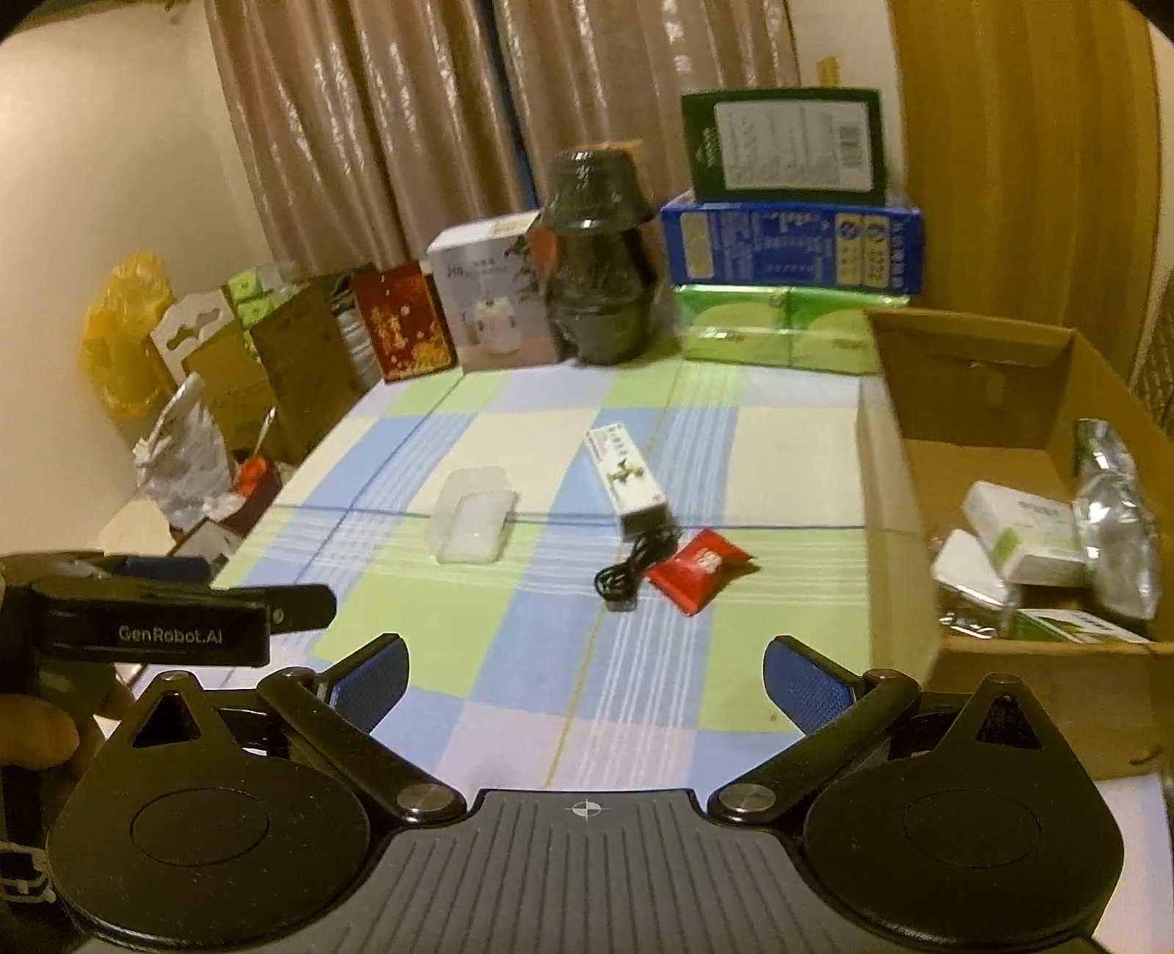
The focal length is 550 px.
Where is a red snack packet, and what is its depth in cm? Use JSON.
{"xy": [690, 577], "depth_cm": 35.3}
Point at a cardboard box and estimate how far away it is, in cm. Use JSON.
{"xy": [715, 243], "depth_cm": 50.5}
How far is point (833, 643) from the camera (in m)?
0.306
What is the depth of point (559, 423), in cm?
55.6
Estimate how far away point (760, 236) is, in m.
0.481
